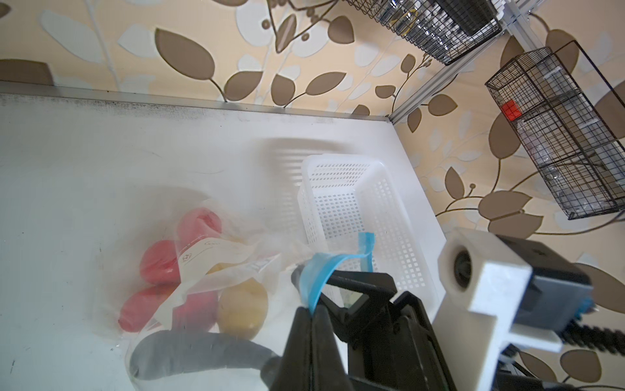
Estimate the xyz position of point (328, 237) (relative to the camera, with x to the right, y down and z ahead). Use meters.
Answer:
(0.039, 0.091, 0.504)

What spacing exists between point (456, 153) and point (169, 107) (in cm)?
86.0

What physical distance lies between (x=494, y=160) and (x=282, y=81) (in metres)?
0.68

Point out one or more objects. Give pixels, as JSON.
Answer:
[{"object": "yellow-brown potato", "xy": [242, 308]}, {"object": "dark eggplant", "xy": [196, 355]}]

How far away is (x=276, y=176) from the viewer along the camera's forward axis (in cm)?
49.6

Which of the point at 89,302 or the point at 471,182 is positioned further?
the point at 471,182

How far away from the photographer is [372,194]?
1.890 feet

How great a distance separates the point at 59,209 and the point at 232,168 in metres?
0.25

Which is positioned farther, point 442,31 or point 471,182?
point 471,182

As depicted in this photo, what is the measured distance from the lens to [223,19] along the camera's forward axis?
0.36 meters

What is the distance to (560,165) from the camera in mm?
480

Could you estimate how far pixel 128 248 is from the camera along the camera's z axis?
31.9cm

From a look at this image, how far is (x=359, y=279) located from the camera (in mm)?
159

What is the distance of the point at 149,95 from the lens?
16.86 inches

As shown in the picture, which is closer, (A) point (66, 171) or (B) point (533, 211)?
(A) point (66, 171)

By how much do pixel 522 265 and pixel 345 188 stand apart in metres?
0.48

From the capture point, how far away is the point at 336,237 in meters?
0.51

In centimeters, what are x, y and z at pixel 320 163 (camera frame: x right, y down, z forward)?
(1.8, -6.0, 44.6)
